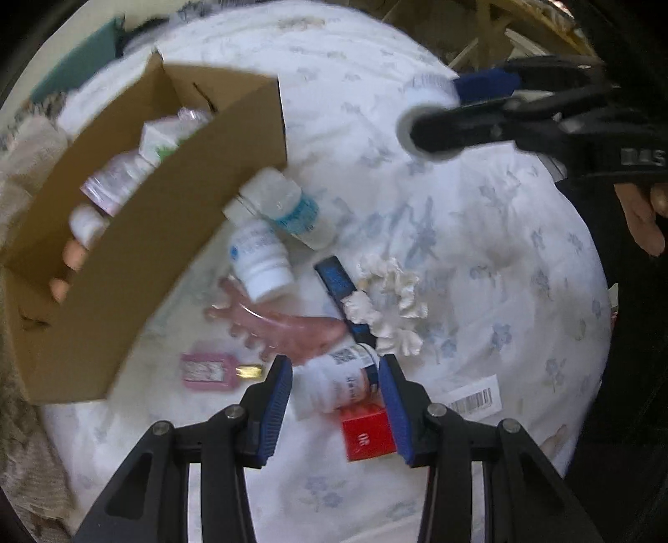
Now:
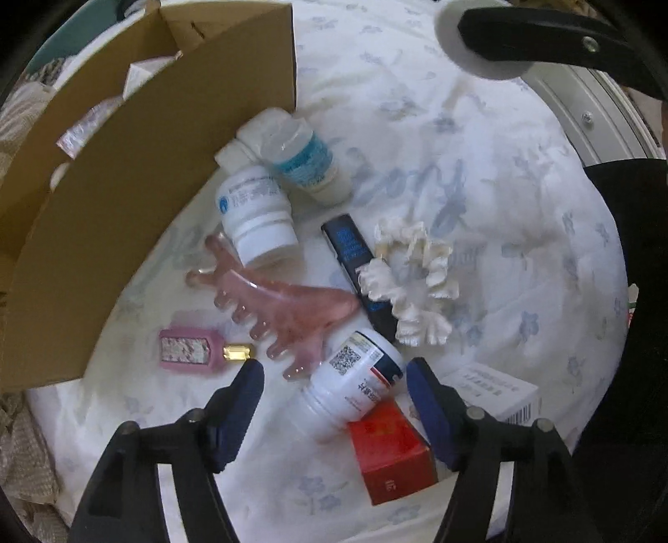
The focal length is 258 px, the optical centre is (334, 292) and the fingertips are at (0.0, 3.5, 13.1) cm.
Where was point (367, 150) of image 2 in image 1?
[349, 198]
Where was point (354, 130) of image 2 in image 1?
[338, 181]
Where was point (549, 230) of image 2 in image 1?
[517, 249]
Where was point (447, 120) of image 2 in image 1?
[418, 161]
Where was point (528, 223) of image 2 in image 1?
[495, 246]
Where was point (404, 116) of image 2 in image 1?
[380, 163]
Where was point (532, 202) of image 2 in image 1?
[498, 226]
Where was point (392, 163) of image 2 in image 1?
[370, 207]
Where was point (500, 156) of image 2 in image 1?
[467, 188]
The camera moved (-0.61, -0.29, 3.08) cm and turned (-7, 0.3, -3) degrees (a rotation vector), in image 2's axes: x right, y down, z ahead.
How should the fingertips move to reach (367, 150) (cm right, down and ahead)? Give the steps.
Match in image 1: (349, 198)
Lens distortion: too large to triangulate
Depth by eye ≈ 13.6 cm
Right of the camera ≈ 1.9 cm
Down from the camera ≈ -8.5 cm
From the fingertips = (right, down, depth) − fingertips = (1.9, -8.5, 13.6) − (0.0, 3.5, 13.1) = (1.9, -12.0, 0.5) cm
Between the fingers? no
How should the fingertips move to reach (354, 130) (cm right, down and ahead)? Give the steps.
Match in image 1: (338, 181)
Lens distortion: too large to triangulate
Depth by eye ≈ 13.8 cm
Right of the camera ≈ 1.2 cm
Down from the camera ≈ -10.2 cm
From the fingertips = (right, down, depth) − fingertips = (1.2, -10.2, 13.8) − (0.0, 3.5, 13.1) = (1.2, -13.7, 0.7) cm
Between the fingers? no
